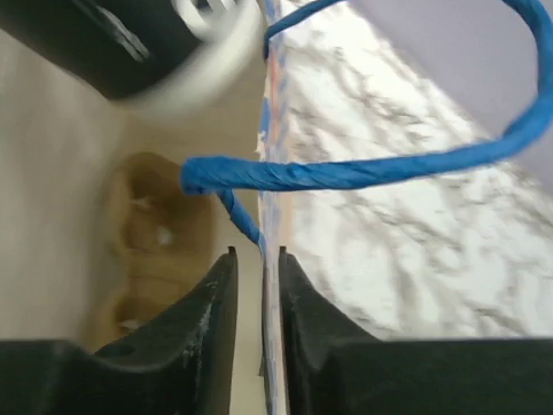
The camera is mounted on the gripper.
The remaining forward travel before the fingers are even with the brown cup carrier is 0.168 m.
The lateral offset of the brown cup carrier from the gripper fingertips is 0.099 m to the left.
